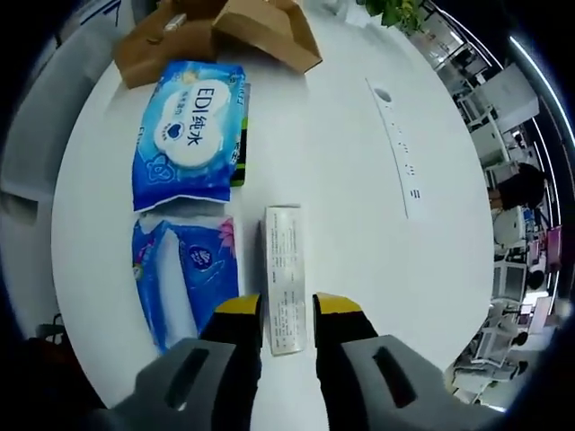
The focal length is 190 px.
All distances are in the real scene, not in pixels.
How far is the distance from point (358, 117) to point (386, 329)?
325 millimetres

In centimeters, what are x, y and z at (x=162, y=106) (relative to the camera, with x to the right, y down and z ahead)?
(-13.7, -11.5, 14.8)

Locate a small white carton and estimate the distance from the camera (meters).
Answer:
[284,278], 0.127 meters

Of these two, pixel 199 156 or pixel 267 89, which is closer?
pixel 199 156

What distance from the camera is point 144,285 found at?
0.103 m

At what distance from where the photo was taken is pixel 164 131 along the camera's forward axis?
145mm

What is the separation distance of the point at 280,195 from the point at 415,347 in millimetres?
354

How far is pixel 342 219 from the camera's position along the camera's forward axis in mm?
217

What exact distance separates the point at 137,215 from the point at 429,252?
42.2cm

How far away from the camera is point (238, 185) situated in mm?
190

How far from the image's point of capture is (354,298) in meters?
0.203

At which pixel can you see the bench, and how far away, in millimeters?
(360, 180), 235 millimeters

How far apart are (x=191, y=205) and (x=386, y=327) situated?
0.974 ft

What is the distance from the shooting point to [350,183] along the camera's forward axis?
229mm

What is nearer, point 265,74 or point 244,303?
point 244,303

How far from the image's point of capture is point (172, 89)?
15.2 cm

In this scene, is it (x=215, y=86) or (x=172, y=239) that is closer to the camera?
(x=172, y=239)

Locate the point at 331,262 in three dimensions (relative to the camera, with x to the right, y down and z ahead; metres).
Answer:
(0.048, 0.056, 0.203)

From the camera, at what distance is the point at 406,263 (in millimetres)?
232
